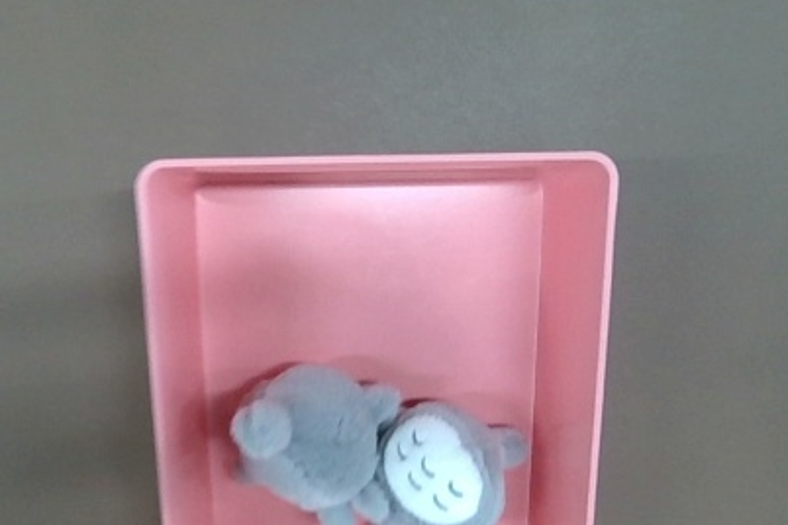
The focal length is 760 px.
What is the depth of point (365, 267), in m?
0.484
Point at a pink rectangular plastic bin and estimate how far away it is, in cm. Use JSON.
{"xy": [443, 279], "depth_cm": 48.5}
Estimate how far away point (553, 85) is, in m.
0.454
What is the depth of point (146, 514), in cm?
52.7
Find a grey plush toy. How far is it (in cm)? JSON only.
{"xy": [304, 428], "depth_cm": 43.9}
